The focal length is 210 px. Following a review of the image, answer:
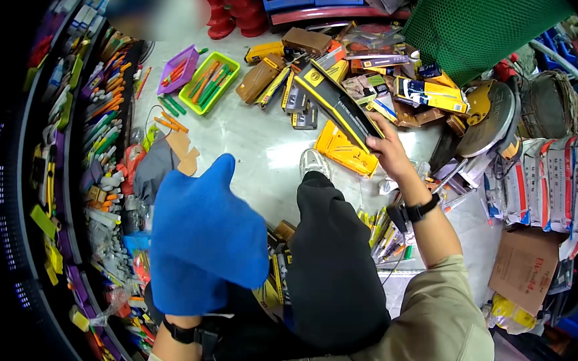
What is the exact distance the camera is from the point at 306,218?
1.443 feet

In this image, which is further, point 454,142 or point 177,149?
point 177,149

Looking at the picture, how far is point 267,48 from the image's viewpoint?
2.466 ft

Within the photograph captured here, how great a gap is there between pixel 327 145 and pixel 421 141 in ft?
1.51

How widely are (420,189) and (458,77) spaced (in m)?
0.58

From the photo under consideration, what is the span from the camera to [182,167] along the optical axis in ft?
2.77

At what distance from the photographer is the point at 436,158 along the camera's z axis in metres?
0.69

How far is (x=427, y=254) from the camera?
32.7 centimetres

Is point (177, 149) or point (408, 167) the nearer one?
point (408, 167)

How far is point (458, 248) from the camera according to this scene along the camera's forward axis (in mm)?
297

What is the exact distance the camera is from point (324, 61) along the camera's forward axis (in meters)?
0.68

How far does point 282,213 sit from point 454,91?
0.85 m

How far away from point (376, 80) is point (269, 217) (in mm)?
676

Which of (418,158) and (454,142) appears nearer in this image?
(454,142)

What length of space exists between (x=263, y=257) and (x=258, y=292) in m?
0.46

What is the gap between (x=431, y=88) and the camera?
546mm

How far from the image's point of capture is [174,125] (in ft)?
2.88

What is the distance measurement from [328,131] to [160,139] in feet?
2.64

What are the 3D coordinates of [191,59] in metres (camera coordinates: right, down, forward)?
(-0.484, -0.570, 0.771)

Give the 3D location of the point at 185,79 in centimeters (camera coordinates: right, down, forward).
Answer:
(-50.1, -46.6, 78.5)

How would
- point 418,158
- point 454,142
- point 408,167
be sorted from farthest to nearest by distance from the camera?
point 418,158
point 454,142
point 408,167

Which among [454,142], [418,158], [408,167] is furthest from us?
[418,158]

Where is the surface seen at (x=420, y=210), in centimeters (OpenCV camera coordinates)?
(25.9, 6.1, 34.1)
